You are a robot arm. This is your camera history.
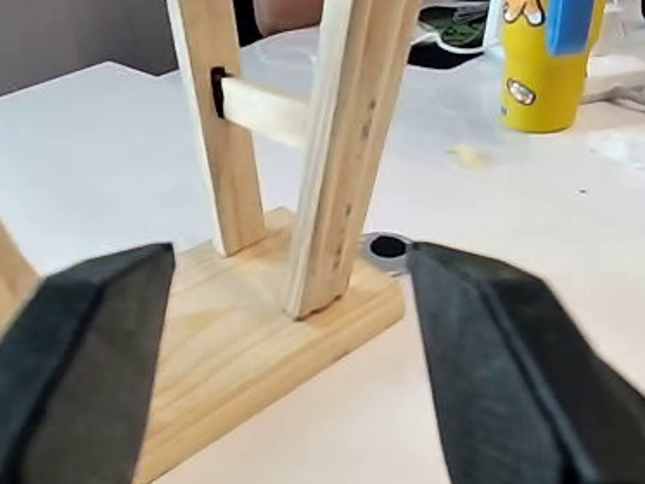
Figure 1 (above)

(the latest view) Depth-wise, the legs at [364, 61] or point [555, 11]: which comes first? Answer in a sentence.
Weighing the legs at [364, 61] against point [555, 11] for camera distance, the nearer is the legs at [364, 61].
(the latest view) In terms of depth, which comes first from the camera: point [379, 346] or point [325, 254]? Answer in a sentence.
Of point [379, 346] and point [325, 254], the one in front from the camera's view is point [325, 254].
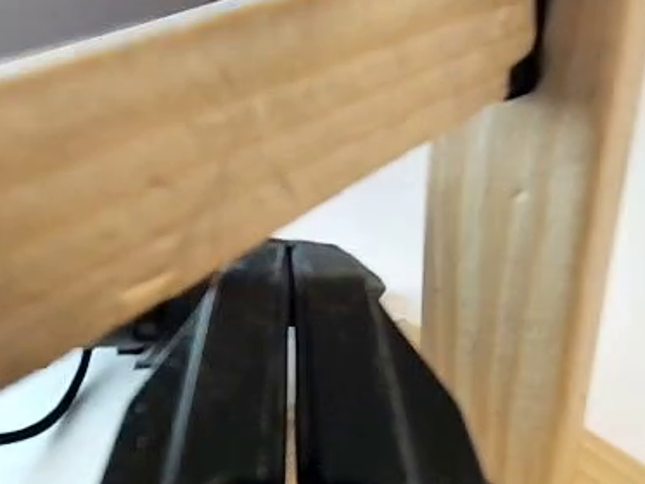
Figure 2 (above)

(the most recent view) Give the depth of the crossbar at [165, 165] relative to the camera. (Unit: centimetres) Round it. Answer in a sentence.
Along the camera's viewing axis, the crossbar at [165, 165] is 6 cm out.
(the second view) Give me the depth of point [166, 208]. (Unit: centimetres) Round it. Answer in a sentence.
The estimated depth of point [166, 208] from the camera is 6 cm.
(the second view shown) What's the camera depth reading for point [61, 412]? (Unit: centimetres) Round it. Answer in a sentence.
Along the camera's viewing axis, point [61, 412] is 19 cm out.
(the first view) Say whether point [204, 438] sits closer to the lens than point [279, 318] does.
yes
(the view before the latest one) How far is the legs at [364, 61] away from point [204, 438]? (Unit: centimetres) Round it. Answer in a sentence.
distance from the legs at [364, 61] to point [204, 438] is roughly 19 cm
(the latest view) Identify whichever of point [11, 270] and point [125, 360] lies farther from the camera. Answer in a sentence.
Of point [11, 270] and point [125, 360], the more distant from the viewpoint is point [125, 360].
